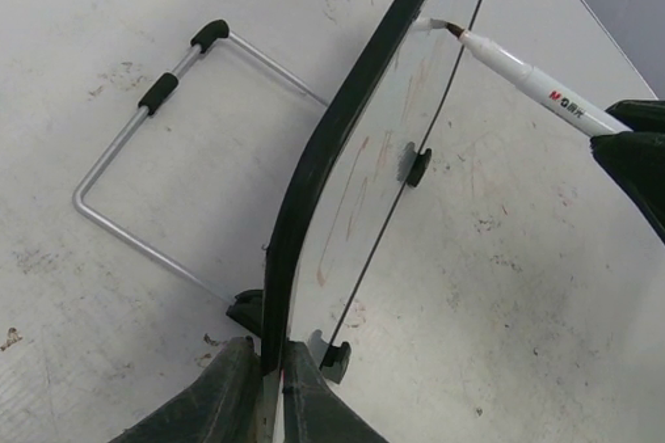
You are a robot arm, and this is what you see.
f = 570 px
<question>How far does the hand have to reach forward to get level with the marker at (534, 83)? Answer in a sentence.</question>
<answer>The marker at (534, 83) is 4.5 in ahead.</answer>
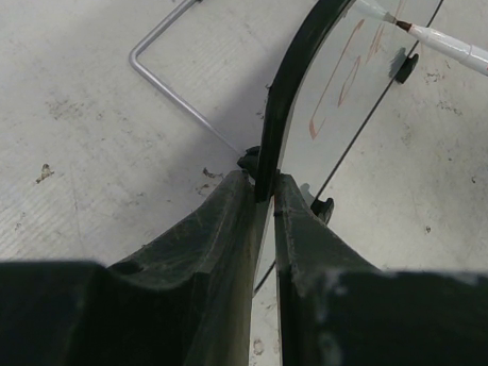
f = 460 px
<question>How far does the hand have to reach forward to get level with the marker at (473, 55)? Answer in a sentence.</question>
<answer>The marker at (473, 55) is 3.1 in ahead.</answer>
